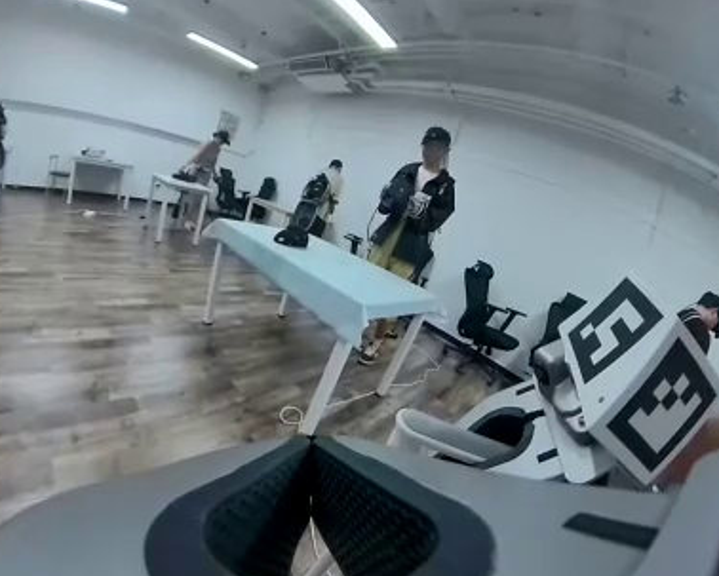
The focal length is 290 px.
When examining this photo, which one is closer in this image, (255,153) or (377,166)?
(377,166)

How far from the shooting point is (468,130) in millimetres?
3381

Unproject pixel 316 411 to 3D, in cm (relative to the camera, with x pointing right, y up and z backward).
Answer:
(-18.5, -57.3, -125.2)

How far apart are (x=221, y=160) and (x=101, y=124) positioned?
8.062 feet

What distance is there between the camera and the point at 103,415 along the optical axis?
0.836 metres

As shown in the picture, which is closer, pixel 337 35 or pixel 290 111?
pixel 337 35

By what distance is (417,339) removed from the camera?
316.8cm

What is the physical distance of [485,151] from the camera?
3286mm

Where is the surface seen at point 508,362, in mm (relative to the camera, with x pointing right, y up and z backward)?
(1699, -818, -3103)

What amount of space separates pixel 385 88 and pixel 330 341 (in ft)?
10.891

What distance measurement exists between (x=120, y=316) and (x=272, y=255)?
1.155 metres

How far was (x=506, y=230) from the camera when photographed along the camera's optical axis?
318.3 centimetres

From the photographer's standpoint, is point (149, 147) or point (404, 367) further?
point (149, 147)

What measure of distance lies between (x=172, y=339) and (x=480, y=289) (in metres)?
2.849

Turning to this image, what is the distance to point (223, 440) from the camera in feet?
3.486

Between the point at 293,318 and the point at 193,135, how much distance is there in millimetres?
4679

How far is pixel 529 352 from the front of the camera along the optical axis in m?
2.991

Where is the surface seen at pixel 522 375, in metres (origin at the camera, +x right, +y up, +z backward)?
(1.834, -0.952, -3.018)

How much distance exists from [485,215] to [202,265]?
10.760 feet

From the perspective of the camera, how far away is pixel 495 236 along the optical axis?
127.76 inches

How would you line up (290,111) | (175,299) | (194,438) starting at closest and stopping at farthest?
1. (194,438)
2. (175,299)
3. (290,111)

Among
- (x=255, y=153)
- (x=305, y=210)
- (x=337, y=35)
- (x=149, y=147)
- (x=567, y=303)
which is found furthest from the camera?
(x=255, y=153)

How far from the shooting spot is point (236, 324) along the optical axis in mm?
2006
